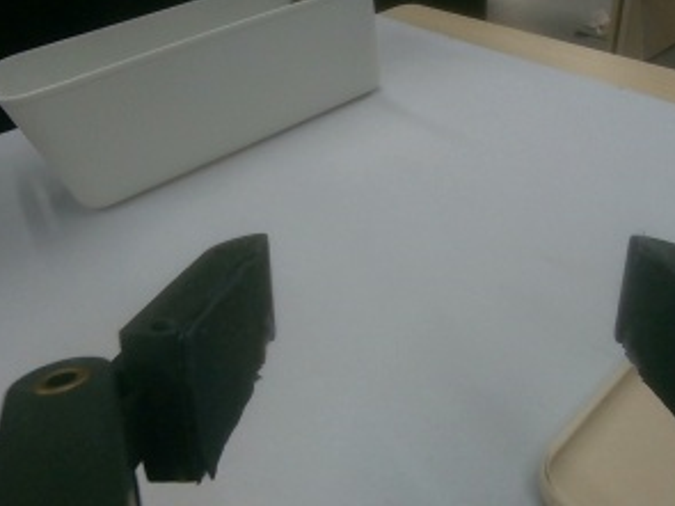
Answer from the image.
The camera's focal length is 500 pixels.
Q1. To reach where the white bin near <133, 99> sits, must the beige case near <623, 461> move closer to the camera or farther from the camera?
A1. Farther.

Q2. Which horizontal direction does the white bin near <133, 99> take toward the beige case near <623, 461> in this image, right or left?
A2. Right.

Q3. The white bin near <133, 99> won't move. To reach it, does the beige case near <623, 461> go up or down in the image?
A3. Up.

